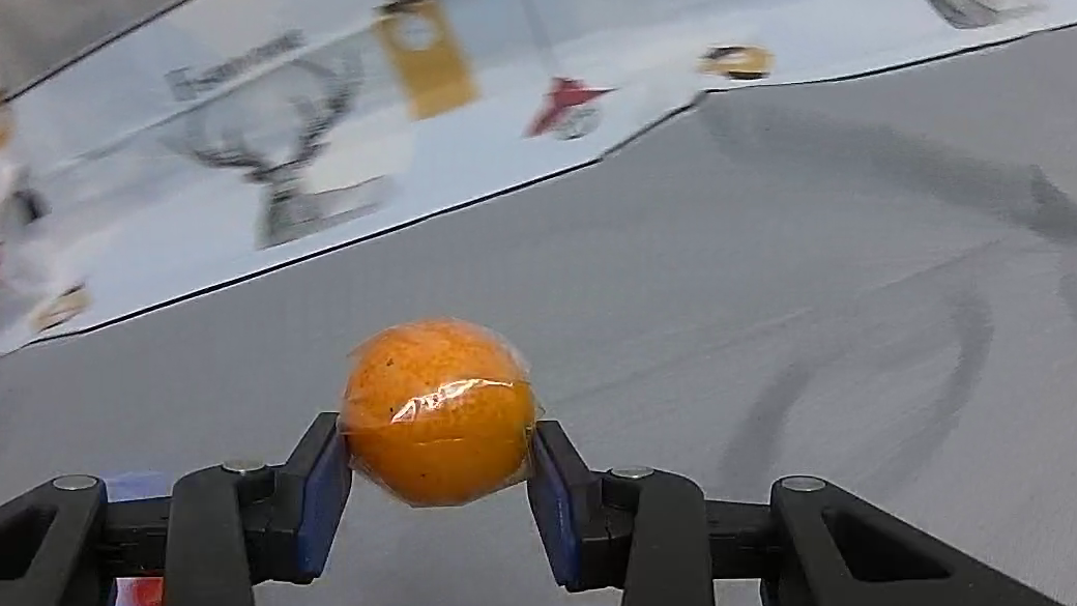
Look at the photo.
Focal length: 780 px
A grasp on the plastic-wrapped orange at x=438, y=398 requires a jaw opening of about 1.3 inches.
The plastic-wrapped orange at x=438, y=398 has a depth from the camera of 5.0 inches.
